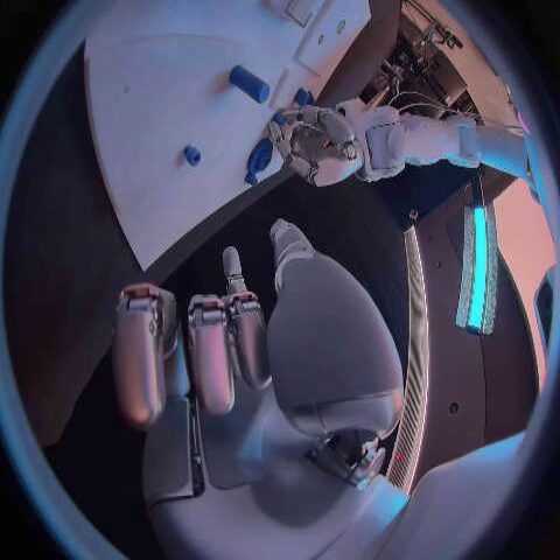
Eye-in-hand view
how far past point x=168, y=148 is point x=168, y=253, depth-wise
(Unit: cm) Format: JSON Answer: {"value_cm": 13.8}
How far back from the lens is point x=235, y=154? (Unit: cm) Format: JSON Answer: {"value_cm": 20.3}
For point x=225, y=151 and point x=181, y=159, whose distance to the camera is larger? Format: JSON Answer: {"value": "point x=225, y=151"}
